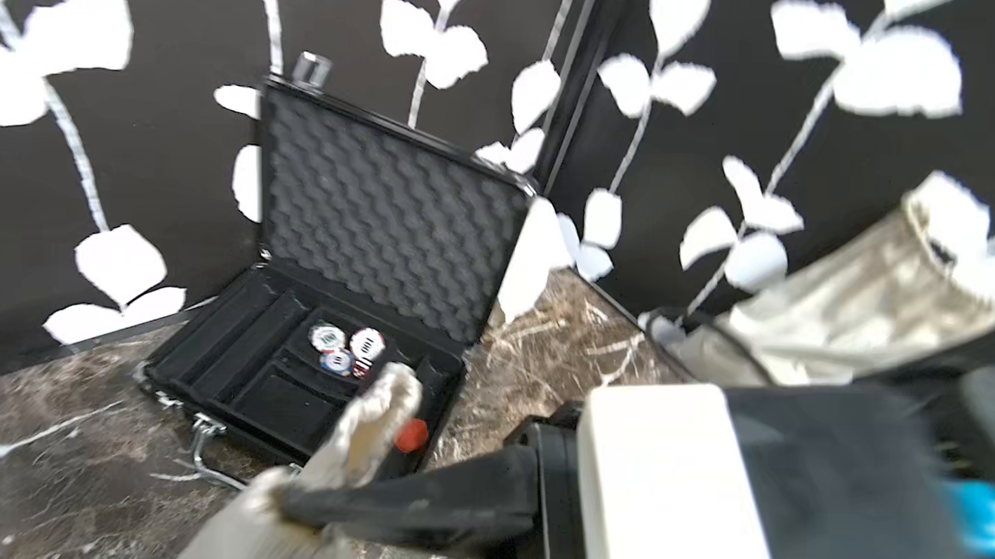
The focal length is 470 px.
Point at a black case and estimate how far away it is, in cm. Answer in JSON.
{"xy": [389, 219], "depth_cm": 51.8}
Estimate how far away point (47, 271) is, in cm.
47.7
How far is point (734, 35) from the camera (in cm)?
58.6
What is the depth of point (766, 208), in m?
0.615
